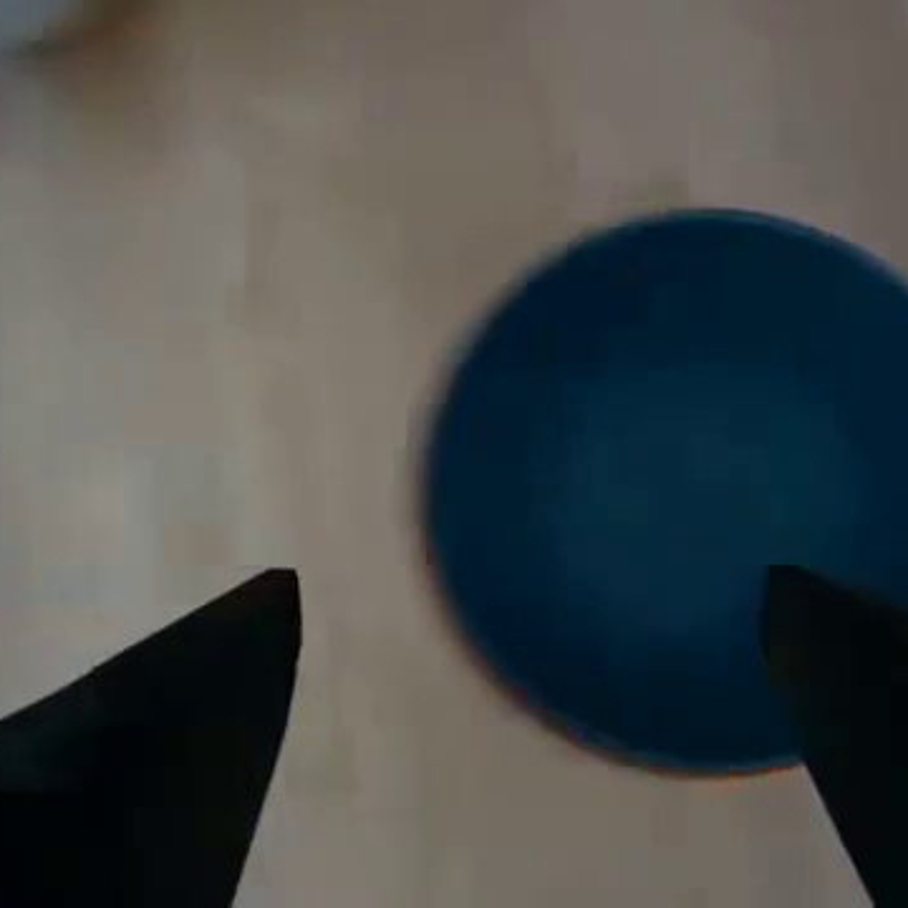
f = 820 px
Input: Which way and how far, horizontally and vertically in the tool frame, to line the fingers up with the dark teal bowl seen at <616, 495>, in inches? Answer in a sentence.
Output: The alignment correction needed for the dark teal bowl seen at <616, 495> in the tool frame is 1.7 inches to the right and 1.8 inches down.
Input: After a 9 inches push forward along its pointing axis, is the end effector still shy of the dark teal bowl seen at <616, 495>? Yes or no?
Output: no
